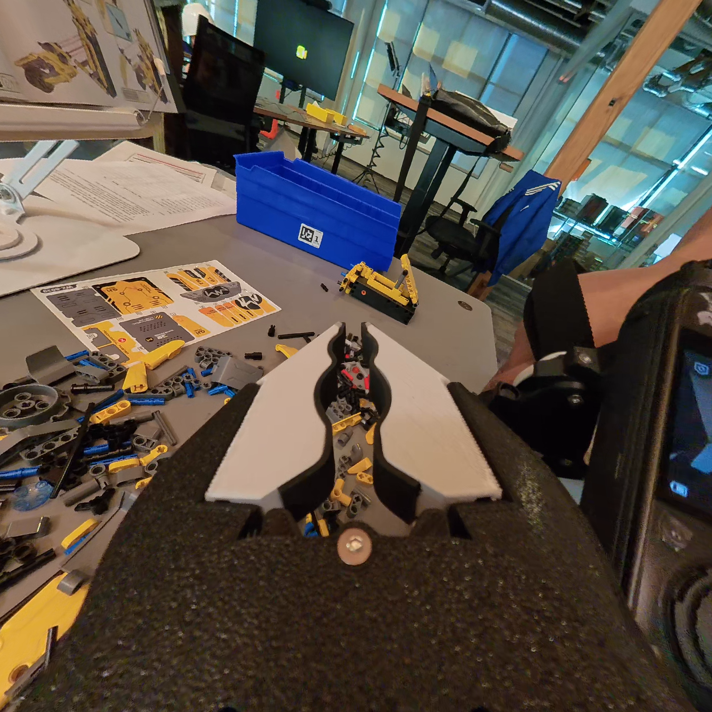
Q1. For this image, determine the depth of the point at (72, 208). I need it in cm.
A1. Around 38.0 cm.

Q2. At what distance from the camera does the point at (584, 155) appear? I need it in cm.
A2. Around 215.3 cm.

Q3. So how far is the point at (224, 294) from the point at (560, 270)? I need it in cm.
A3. Around 34.2 cm.

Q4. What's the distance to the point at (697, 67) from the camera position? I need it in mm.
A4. Around 3577 mm.

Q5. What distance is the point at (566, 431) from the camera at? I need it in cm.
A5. Around 13.3 cm.

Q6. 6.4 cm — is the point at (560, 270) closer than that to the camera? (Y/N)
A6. N.

